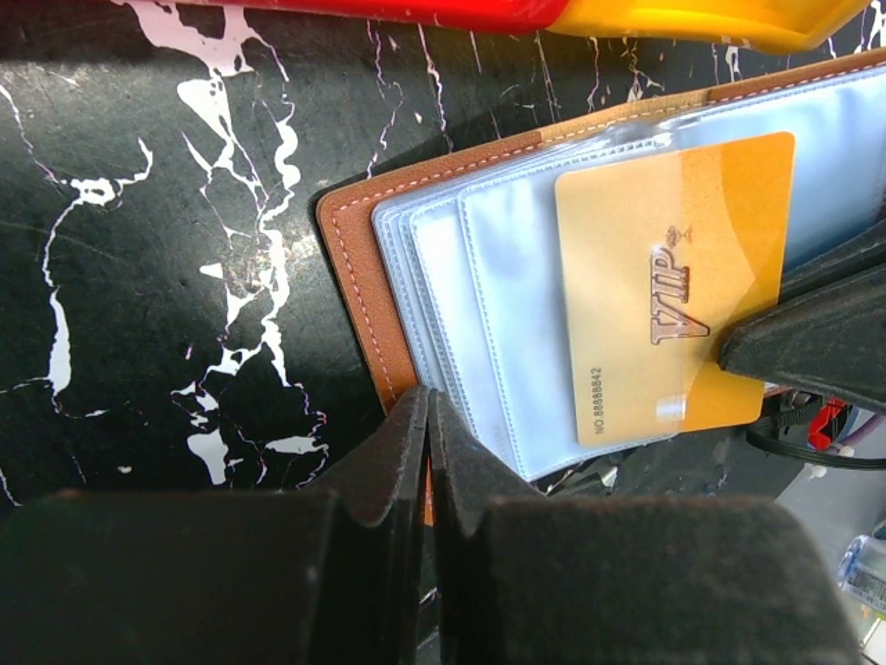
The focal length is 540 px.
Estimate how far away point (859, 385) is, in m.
0.135
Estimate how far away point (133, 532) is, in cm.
3.2
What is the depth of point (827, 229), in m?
0.138
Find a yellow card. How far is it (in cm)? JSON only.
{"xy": [672, 236], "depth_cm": 13.0}
